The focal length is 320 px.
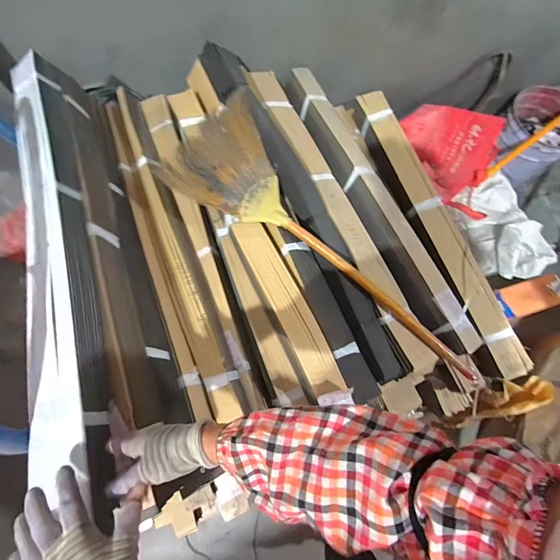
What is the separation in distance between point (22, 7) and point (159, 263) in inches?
31.25

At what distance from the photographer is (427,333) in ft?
2.611

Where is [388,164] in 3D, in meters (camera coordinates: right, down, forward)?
(0.382, -0.406, 1.129)

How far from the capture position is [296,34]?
3.385ft

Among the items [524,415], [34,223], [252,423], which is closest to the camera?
[252,423]

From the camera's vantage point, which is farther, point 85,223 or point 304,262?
point 304,262

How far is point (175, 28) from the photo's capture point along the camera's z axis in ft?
3.467

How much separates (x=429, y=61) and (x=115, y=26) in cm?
102.4

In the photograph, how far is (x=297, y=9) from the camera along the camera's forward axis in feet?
3.205

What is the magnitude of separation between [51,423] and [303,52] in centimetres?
120.4

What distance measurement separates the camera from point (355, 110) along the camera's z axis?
3.942 feet

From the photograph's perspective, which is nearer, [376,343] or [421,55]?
[376,343]

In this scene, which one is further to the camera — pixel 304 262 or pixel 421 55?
pixel 421 55

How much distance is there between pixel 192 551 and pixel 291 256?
3.252ft

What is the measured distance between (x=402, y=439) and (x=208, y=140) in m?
0.789

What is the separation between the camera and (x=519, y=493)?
0.206 meters

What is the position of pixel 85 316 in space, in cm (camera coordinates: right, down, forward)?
(-32.5, 6.2, 53.7)

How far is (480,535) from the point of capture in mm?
199

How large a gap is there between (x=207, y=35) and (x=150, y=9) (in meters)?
0.180

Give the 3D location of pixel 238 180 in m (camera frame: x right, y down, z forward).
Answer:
(-0.103, -0.244, 0.793)

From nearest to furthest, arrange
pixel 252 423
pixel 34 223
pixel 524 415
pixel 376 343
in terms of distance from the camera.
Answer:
pixel 252 423 → pixel 34 223 → pixel 376 343 → pixel 524 415

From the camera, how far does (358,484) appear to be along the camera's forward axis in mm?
276

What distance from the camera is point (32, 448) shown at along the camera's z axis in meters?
0.435
